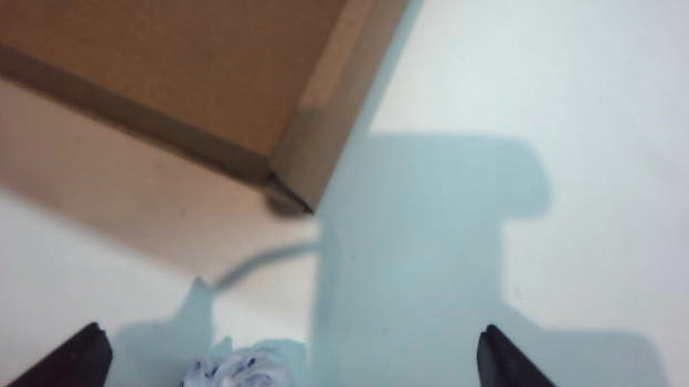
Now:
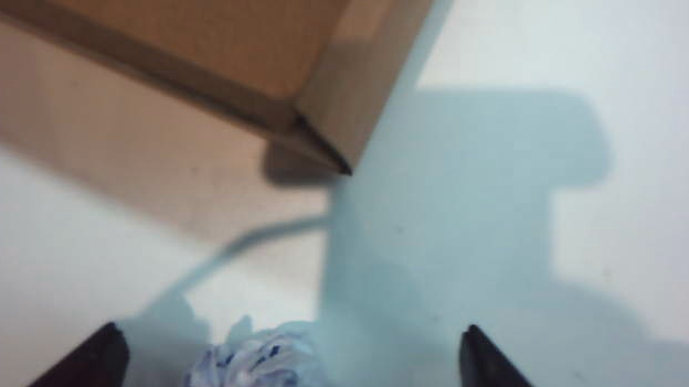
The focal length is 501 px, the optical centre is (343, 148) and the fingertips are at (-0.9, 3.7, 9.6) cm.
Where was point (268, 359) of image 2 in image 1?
[247, 368]
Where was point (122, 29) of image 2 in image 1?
[120, 92]
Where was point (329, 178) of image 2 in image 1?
[299, 215]
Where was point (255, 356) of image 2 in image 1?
[236, 366]
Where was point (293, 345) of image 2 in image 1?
[267, 357]
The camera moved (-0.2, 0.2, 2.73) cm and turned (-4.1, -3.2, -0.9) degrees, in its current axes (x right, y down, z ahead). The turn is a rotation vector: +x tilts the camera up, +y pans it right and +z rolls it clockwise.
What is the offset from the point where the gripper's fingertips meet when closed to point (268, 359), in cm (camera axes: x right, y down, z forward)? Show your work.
In image 1: (247, 368)
Lens distortion: small
Without the rotation = (247, 368) rotated by (4.1, 3.2, 0.9) degrees = (275, 323)
Parallax in y = 323 − 359 = -36 px
Pixels from centre = 323 − 148 = 175 px
Depth = (focal length × move down − pixels from centre × move ahead) / parallax = (501 × 0.2 − 175 × 2.73) / (-36) = (100.2 − 477.75) / (-36) = -377.55 / (-36) = 10.5 cm
Right of the camera = (x − centre x) × depth / focal length = (268 − 343) × 10.5 / 501 = -1.6 cm
Down from the camera = (y − centre y) × depth / focal length = (359 − 148) × 10.5 / 501 = 4.4 cm
Offset = (right, down, depth) − fingertips = (-1.6, 4.4, 10.5) − (-0.9, 3.7, 9.6) = (-0.7, 0.7, 0.9) cm
Between the fingers? maybe
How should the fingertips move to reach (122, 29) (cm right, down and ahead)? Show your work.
In image 1: (120, 92)
Lens distortion: small
Without the rotation = (120, 92) rotated by (4.1, 3.2, 0.9) degrees = (152, 54)
Parallax in x = 152 − 122 = 30 px
Pixels from centre = 152 − 343 = -191 px
Depth = (focal length × move right − pixels from centre × move ahead) / parallax = (501 × (-0.2) − (-191) × 2.73) / 30 = (-100.2 − (-521.43)) / 30 = 421.23 / 30 = 14.0 cm
Right of the camera = (x − centre x) × depth / focal length = (122 − 343) × 14.0 / 501 = -6.2 cm
Down from the camera = (y − centre y) × depth / focal length = (29 − 148) × 14.0 / 501 = -3.3 cm
Offset = (right, down, depth) − fingertips = (-6.2, -3.3, 14.0) − (-0.9, 3.7, 9.6) = (-5.3, -7.0, 4.4) cm
Between the fingers? no
